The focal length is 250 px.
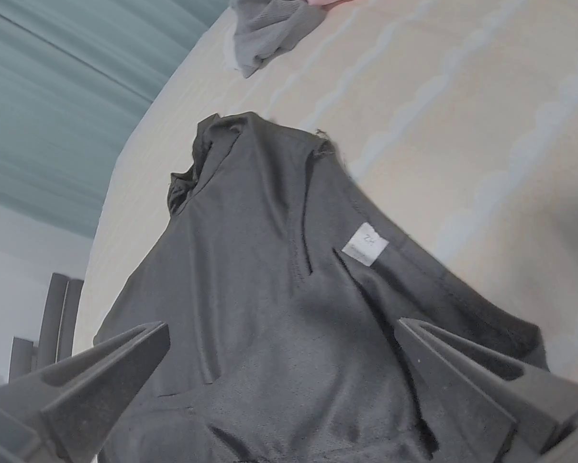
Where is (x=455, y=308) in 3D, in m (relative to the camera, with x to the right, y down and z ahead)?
(0.078, 0.037, 0.103)

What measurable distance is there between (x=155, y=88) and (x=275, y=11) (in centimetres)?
140.2

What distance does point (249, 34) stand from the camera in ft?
0.94

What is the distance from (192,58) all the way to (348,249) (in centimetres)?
102.4

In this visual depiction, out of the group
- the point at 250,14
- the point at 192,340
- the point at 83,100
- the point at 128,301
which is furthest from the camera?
the point at 83,100

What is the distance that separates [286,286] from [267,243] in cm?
4.0

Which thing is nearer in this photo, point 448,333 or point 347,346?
point 448,333

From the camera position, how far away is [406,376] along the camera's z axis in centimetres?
10.2

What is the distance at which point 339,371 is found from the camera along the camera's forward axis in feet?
0.39

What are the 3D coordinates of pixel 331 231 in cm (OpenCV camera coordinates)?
(2.8, 0.0, 16.2)

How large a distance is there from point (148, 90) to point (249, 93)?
1.40 m

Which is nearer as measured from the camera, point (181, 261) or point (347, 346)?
point (347, 346)

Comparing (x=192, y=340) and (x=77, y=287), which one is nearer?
(x=192, y=340)

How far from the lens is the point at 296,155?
19.3 centimetres

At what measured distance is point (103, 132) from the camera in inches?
53.29

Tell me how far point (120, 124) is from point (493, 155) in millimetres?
1875

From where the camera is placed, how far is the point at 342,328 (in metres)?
0.13

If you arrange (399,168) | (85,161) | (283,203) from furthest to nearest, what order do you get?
(85,161) → (283,203) → (399,168)

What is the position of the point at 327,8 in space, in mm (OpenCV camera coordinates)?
(55, -291, 250)

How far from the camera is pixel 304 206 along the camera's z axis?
17.8 centimetres

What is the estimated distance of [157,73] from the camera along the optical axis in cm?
117.3

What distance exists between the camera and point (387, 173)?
0.15 metres

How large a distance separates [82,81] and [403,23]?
5.805ft
